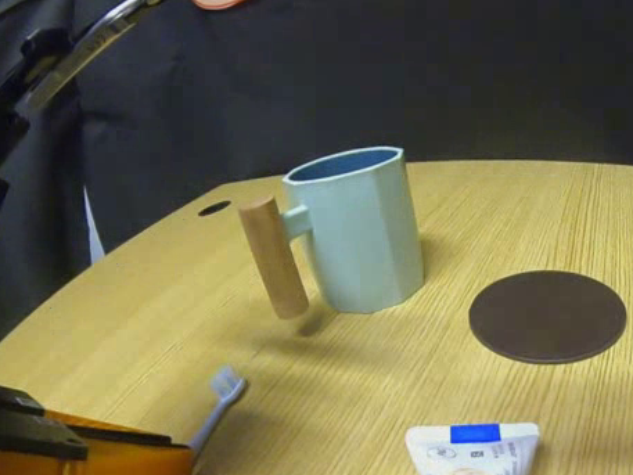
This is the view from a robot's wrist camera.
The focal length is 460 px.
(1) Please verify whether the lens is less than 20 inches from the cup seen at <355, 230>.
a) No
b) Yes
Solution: b) Yes
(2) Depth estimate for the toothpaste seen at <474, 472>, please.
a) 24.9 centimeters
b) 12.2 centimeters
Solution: b) 12.2 centimeters
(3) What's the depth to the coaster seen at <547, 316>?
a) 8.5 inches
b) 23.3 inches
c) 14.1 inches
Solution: a) 8.5 inches
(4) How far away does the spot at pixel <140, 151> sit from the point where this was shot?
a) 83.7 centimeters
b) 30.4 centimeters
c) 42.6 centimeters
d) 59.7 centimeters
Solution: a) 83.7 centimeters
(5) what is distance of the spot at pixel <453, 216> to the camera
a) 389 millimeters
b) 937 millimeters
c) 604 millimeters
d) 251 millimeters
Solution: a) 389 millimeters
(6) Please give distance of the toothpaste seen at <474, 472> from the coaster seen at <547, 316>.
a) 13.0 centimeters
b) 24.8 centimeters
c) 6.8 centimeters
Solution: a) 13.0 centimeters
